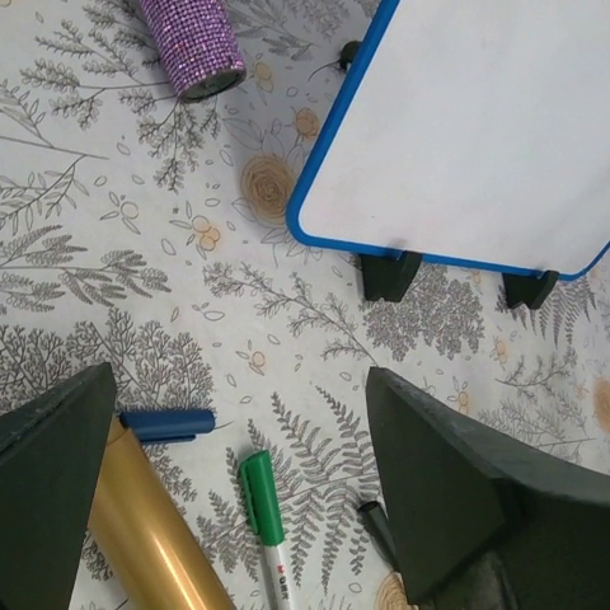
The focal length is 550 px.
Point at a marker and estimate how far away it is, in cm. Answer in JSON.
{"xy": [256, 469], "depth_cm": 25.0}
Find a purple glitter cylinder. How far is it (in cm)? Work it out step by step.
Location: (192, 32)
Opposite edges: (160, 53), (230, 28)
Size in pixels = √((230 − 160)² + (53 − 28)²) = 74 px
Physical size ≈ 3.5 cm
Depth = focal length × physical size ÷ size in pixels = 550 × 3.5 ÷ 74 = 26.0 cm
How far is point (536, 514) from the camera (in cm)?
6.2
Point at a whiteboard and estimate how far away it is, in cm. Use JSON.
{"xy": [525, 108], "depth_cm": 28.0}
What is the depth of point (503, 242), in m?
0.35
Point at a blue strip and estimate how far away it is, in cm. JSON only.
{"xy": [296, 206], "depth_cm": 25.9}
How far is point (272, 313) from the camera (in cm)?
28.2
